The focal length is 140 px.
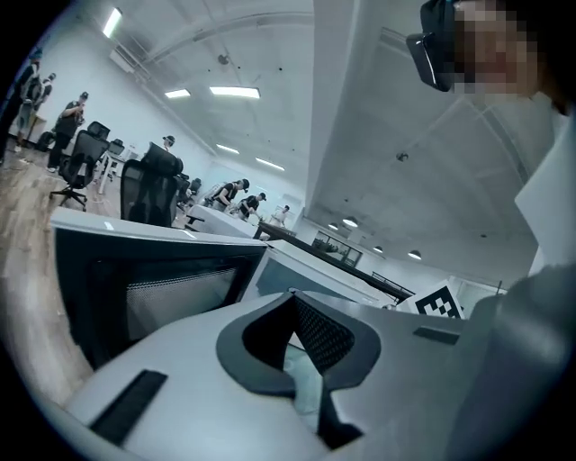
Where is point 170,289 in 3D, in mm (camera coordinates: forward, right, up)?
(139, -159, -85)

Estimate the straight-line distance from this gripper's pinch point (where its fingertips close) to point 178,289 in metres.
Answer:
0.176

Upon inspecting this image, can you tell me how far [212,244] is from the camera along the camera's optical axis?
176 mm

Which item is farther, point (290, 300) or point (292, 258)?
point (292, 258)

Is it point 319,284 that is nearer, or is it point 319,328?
point 319,328

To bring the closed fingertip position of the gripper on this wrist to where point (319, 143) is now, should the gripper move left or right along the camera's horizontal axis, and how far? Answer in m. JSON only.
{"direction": "right", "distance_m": 0.370}

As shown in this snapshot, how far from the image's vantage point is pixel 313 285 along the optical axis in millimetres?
363

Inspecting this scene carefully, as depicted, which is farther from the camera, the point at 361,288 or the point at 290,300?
the point at 361,288

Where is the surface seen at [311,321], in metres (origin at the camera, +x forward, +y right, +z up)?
(0.079, 0.015, -0.064)

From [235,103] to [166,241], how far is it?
14.171ft

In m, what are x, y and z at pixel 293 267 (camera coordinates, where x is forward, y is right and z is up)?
(0.351, 0.013, -0.110)

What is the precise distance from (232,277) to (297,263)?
0.165 meters

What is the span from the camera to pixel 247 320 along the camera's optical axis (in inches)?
2.50

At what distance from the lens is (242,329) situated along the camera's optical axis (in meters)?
0.057

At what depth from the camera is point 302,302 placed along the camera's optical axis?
90mm

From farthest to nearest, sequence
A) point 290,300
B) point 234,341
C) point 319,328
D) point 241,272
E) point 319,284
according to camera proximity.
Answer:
point 319,284
point 241,272
point 290,300
point 319,328
point 234,341

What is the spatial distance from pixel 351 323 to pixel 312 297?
0.038 metres

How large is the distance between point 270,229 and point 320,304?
3.486 ft

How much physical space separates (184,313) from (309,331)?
0.236 metres

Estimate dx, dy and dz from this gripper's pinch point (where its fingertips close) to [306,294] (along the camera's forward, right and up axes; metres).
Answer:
(-0.013, 0.005, 0.001)

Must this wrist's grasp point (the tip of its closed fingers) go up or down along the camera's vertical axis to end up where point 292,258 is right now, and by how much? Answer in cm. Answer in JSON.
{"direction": "down", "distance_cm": 3.2}

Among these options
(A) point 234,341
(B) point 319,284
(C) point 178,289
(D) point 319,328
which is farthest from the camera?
(B) point 319,284

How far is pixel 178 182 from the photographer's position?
92.0cm

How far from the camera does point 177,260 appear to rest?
133 mm

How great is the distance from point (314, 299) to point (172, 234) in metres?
0.161

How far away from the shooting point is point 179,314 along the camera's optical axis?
0.553 feet

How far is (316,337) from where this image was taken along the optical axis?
0.074m
